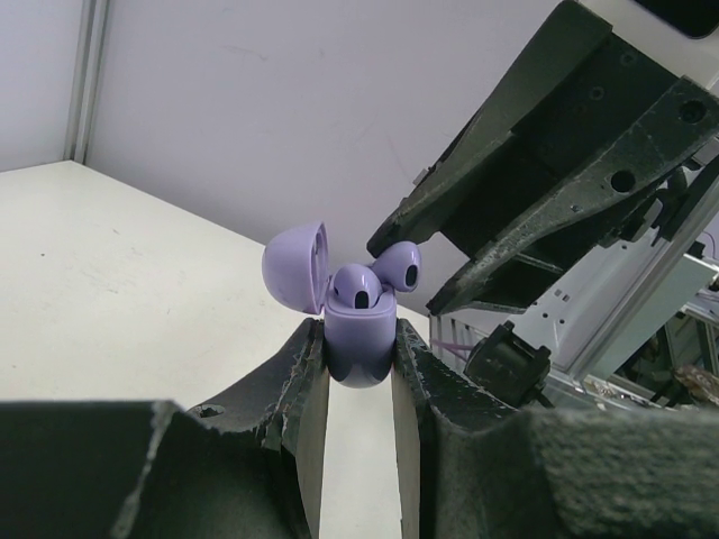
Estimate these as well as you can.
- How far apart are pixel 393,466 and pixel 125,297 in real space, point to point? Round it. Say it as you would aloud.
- thirty-six centimetres
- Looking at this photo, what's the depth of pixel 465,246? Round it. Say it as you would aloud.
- twenty centimetres
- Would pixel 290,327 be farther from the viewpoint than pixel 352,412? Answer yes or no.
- yes
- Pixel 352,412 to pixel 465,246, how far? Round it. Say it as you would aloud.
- thirty-five centimetres
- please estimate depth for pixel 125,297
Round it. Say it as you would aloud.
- fifty-two centimetres
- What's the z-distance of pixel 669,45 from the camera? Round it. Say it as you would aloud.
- sixteen centimetres
